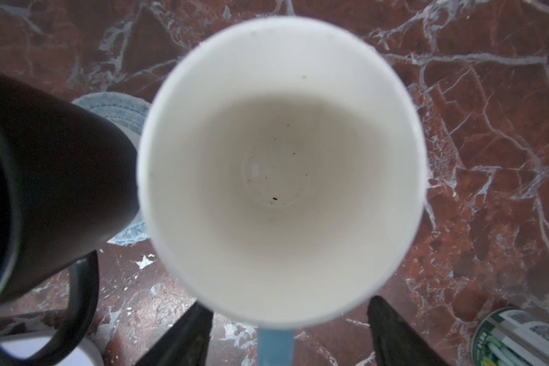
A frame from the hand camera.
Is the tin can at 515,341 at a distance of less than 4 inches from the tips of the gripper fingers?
no
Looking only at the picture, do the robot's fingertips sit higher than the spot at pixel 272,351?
yes
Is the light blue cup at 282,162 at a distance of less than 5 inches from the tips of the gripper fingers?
yes
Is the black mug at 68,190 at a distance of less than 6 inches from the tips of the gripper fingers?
yes
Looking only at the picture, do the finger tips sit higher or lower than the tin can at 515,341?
higher
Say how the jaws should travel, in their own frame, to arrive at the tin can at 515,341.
right: 7.6 inches; down: 4.0 inches; forward: 1.6 inches
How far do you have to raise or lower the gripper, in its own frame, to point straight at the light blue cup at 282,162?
up: 1.2 inches
